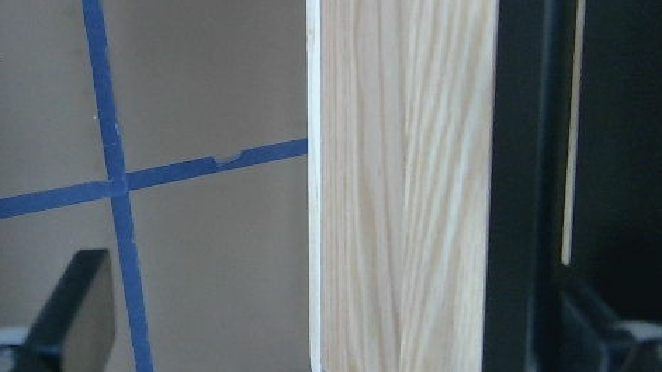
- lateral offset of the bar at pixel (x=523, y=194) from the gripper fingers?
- 3.9 cm right
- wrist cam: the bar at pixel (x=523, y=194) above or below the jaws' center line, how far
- 2.8 cm up
